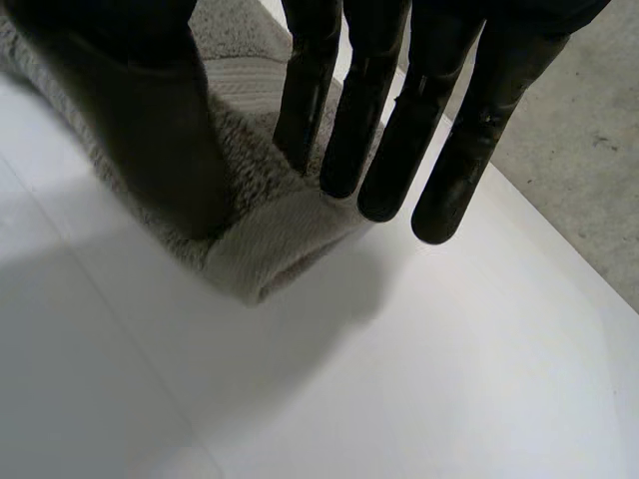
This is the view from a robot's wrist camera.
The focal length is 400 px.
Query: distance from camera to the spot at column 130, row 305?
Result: 9.8 cm
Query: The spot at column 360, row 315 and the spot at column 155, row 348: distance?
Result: 7.8 cm
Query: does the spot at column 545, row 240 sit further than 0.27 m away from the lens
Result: yep
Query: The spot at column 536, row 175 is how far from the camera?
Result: 51.7 cm
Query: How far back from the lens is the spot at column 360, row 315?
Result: 15.0 cm
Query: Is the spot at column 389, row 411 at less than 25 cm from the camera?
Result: yep
